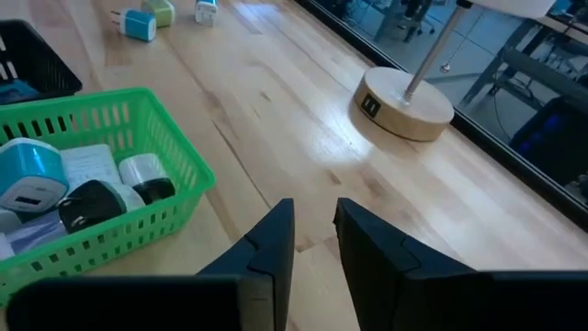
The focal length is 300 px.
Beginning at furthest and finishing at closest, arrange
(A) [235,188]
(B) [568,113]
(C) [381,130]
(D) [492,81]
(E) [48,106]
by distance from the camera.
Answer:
(D) [492,81] → (B) [568,113] → (C) [381,130] → (A) [235,188] → (E) [48,106]

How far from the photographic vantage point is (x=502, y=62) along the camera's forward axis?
2778 millimetres

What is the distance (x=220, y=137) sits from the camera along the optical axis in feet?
0.998

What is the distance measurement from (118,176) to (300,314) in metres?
0.160

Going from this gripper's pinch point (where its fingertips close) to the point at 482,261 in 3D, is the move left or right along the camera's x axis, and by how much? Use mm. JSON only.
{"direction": "right", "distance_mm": 173}

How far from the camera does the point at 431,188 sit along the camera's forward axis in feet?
1.128

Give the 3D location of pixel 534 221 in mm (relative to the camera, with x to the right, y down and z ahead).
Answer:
(291, 70, 356)

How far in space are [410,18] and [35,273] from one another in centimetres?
391.6

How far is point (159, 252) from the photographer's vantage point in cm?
20.6

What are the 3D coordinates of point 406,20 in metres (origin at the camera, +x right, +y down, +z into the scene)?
(1.294, -1.615, 3.375)

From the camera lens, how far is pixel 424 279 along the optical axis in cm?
5.1

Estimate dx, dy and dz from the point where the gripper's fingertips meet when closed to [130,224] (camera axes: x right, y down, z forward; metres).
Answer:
(-0.102, 0.016, 0.059)

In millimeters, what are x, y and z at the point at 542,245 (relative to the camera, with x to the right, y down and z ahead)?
(277, 91, 329)

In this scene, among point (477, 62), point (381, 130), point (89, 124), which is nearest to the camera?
point (89, 124)

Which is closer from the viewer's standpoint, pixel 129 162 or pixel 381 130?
pixel 129 162

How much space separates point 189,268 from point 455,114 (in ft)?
1.456

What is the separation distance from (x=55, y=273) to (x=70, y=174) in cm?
6.7

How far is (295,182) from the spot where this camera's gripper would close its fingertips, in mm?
181

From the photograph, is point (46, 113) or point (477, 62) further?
point (477, 62)

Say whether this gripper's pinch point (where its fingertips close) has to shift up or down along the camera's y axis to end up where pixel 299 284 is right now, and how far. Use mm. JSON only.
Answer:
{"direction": "down", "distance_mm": 70}

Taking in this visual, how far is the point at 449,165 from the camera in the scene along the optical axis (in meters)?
0.389

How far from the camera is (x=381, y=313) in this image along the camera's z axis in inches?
2.68

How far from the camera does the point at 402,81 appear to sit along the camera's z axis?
44.9cm

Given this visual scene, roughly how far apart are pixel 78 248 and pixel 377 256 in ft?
0.521

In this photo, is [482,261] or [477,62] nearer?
[482,261]

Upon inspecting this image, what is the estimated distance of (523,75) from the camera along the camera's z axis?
8.876 ft

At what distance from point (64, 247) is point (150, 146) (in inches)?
4.36
